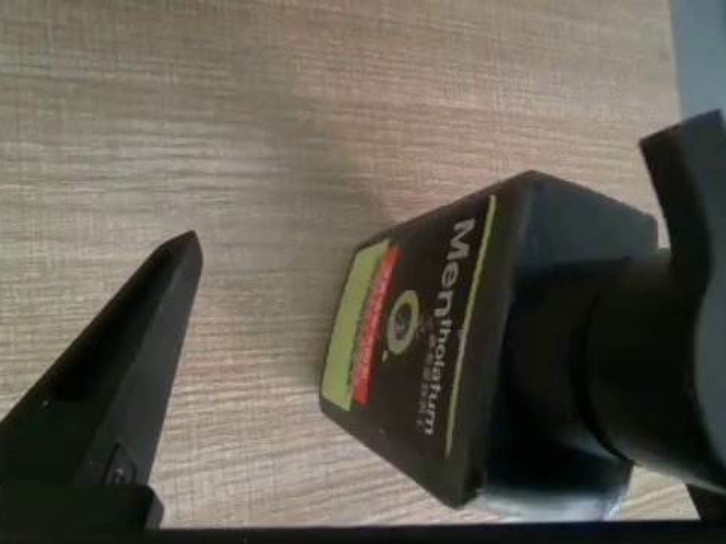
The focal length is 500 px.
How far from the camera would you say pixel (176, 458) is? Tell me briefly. Looks like 16.0 cm.
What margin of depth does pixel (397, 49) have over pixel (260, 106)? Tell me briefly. Roughly 2.8 cm.
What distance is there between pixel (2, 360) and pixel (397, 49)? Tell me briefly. Approximately 18.3 cm.
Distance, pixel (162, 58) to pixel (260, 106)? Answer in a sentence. That's roughly 3.6 cm.
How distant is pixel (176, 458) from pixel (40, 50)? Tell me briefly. Roughly 13.7 cm.
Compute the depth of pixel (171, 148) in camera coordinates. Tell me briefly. Depth: 16.6 cm.
